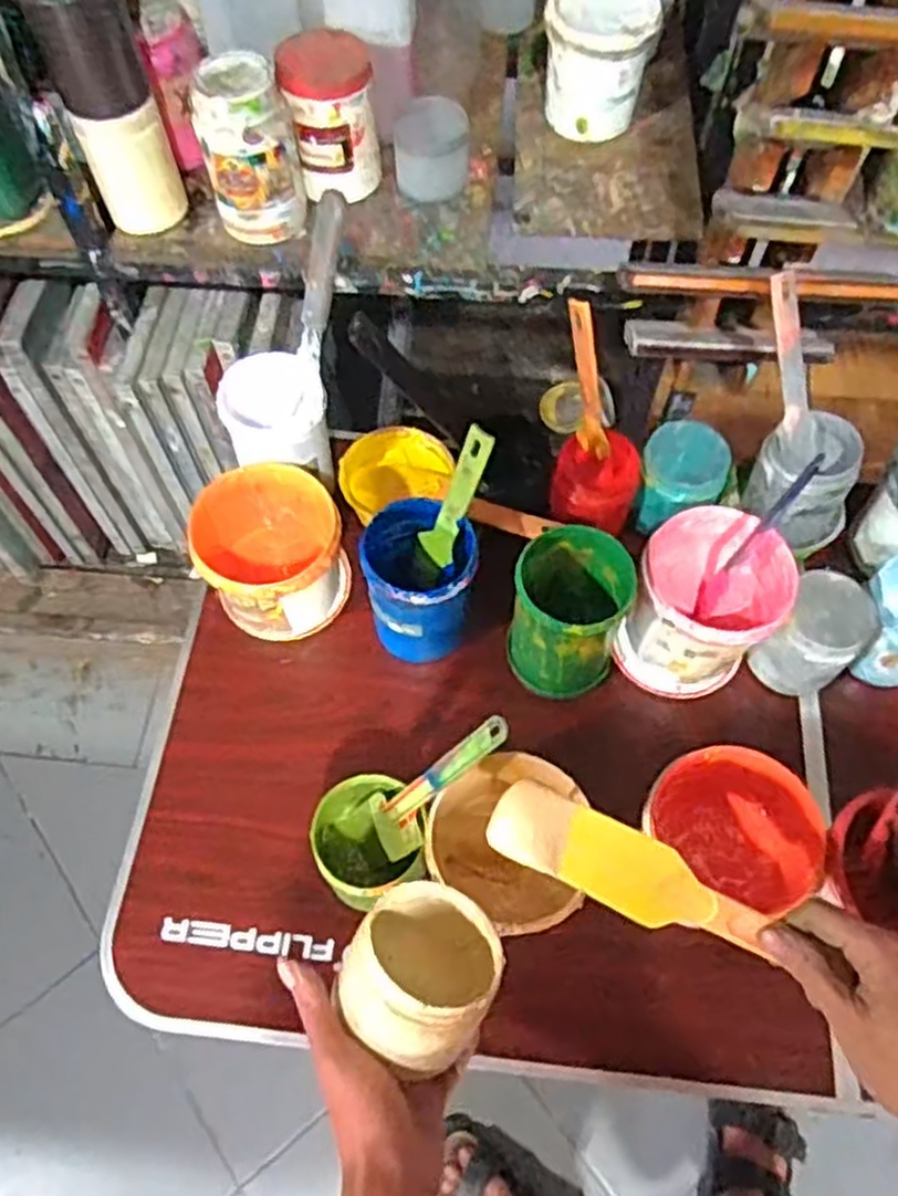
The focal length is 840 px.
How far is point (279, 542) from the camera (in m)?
0.73
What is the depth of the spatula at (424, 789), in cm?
61.8
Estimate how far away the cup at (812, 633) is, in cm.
75.7
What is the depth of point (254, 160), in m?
0.85
